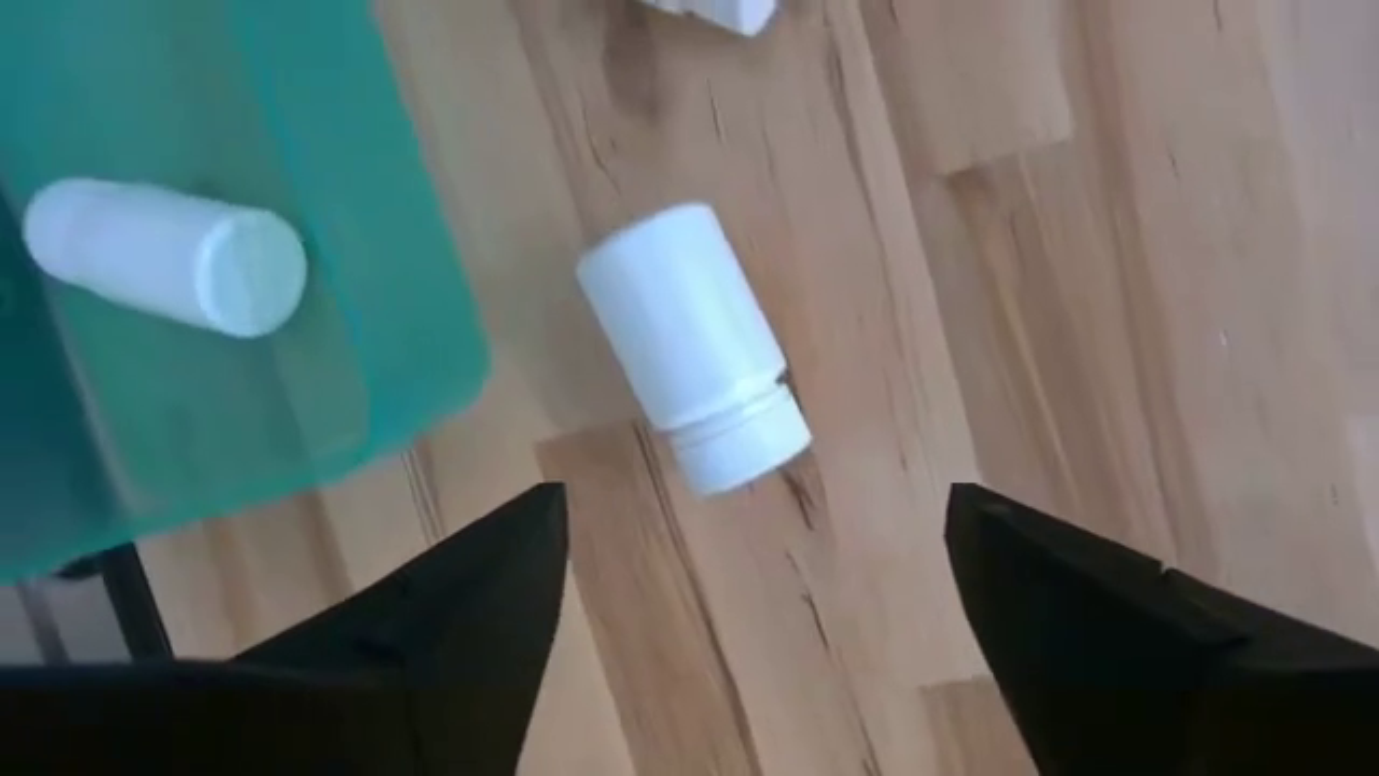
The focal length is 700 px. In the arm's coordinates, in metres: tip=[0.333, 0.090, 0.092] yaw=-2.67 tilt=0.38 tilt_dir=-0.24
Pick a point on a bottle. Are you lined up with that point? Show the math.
Bottle: pixel (662, 281)
Where the gripper would land: (834, 415)
Error right in the image ≈ -0.039 m
Error up in the image ≈ 0.037 m
Image right, in the arm's axes = (cos(yaw), sin(yaw)) = (cos(-2.67), sin(-2.67)) = (-0.891, -0.454)
Image up, in the arm's axes = (-sin(yaw), cos(yaw)) = (0.454, -0.891)
Move = error right × image right + error up × image up = -0.039 × (-0.891, -0.454) + 0.037 × (0.454, -0.891) = (0.052, -0.015) m
Goal = tip + move = (0.333, 0.090) + (0.052, -0.015) = (0.385, 0.075) m
Distance to move = √(0.052² + (-0.015)²) = 0.054 m
Lined up (within 0.02 m)? 0.054 ≥ 0.02, so no
